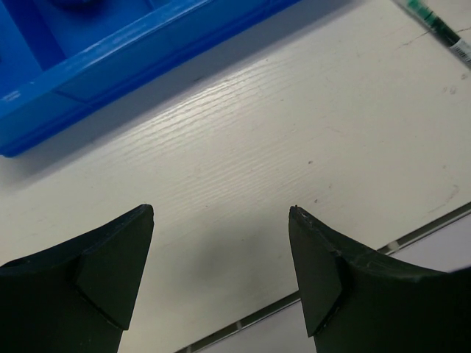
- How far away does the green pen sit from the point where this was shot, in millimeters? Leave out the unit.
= 242
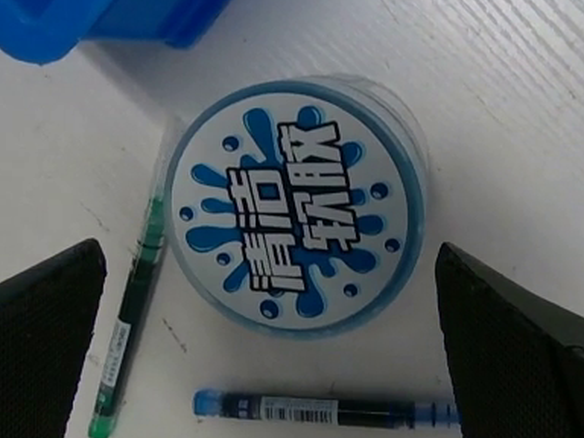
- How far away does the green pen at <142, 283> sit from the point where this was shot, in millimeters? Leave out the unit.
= 227
